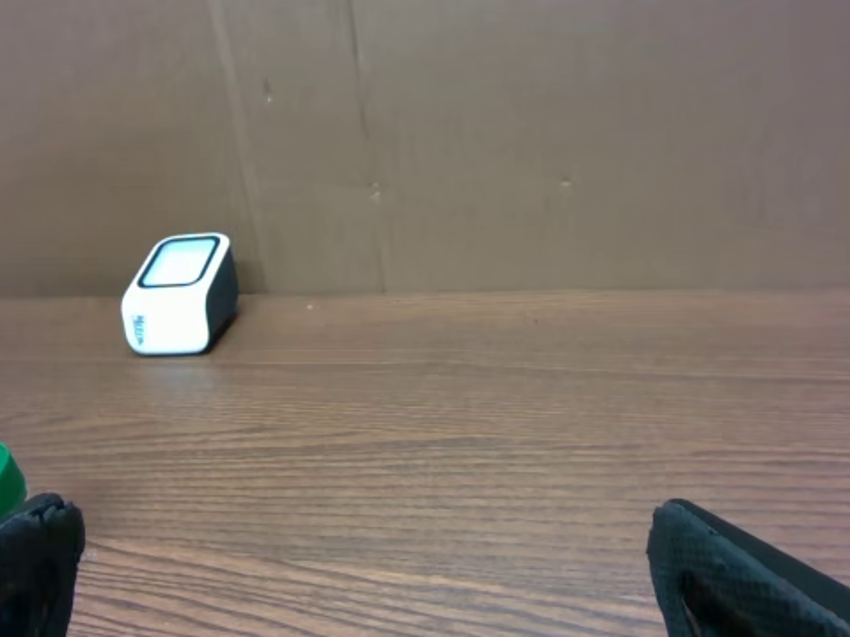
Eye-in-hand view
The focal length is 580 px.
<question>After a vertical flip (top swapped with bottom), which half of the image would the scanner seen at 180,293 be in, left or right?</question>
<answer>left</answer>
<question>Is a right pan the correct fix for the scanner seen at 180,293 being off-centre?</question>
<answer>no</answer>
